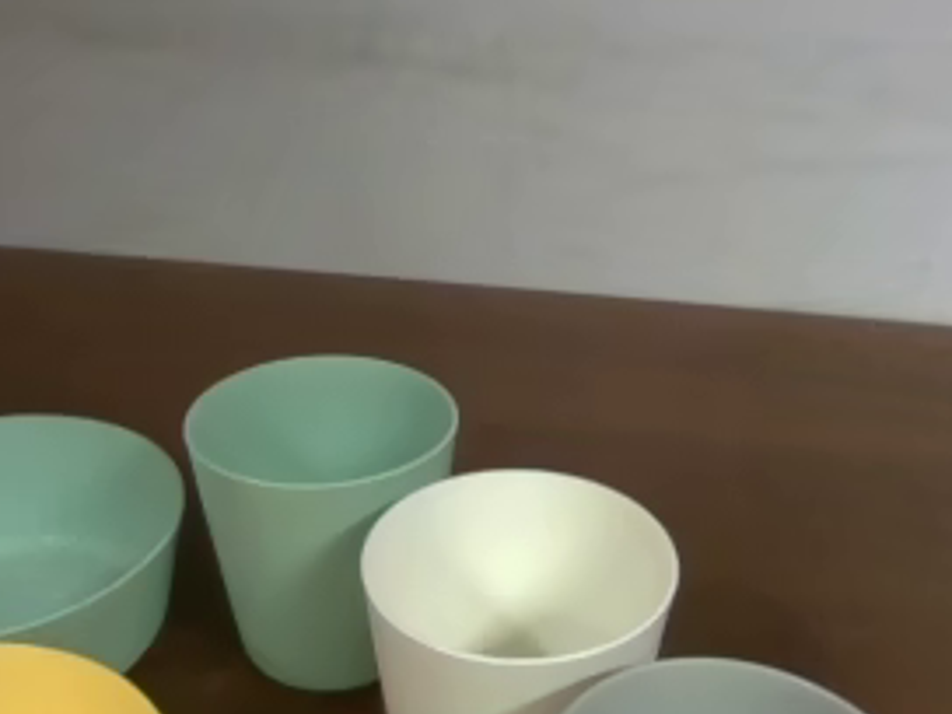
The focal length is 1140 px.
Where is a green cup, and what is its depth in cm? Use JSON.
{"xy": [316, 435], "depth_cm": 37.1}
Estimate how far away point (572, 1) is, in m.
0.554
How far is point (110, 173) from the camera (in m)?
0.623
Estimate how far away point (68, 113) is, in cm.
61.0
